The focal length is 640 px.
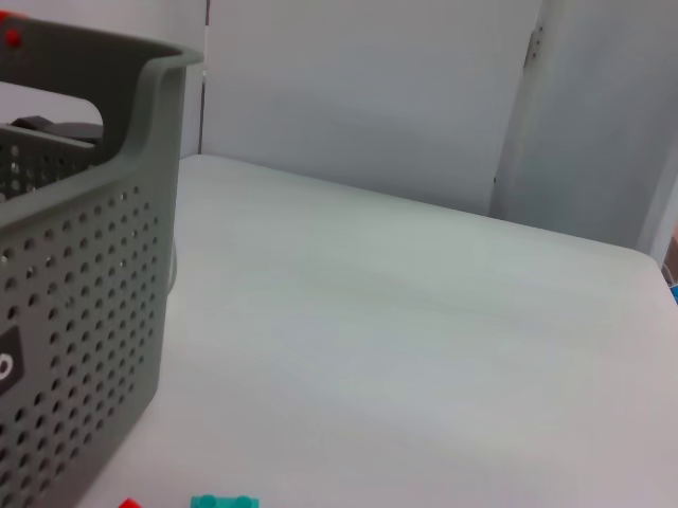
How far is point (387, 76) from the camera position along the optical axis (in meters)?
0.803

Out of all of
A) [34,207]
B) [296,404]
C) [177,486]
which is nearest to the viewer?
[34,207]

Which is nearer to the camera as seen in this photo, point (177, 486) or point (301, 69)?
point (177, 486)

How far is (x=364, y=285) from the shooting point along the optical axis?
0.566m

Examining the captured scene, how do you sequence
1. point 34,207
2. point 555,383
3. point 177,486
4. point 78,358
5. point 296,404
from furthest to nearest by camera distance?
point 555,383 > point 296,404 > point 177,486 > point 78,358 > point 34,207

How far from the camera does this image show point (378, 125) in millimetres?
827

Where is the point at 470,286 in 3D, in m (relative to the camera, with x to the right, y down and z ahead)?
(0.128, 0.025, 0.598)

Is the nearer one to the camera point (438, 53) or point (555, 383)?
point (555, 383)

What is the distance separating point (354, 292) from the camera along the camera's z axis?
0.549 meters

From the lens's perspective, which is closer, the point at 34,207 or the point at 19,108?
the point at 34,207

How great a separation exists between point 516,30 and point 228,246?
0.433m

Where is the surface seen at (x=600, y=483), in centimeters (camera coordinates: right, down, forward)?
(15.0, 12.6, 36.5)

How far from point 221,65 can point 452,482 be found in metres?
0.641

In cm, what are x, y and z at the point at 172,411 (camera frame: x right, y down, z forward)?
(-9.0, 8.6, 36.8)

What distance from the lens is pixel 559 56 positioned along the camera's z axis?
774 millimetres

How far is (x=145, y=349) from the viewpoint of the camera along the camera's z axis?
32.8cm

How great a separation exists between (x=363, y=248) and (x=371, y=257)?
0.024 m

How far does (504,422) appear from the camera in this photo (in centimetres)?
40.5

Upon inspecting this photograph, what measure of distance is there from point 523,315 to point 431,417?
0.635 ft

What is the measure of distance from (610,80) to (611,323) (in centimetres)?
35.2

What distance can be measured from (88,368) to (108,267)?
0.141 feet

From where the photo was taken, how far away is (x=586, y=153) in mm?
812

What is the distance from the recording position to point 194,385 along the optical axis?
393 millimetres
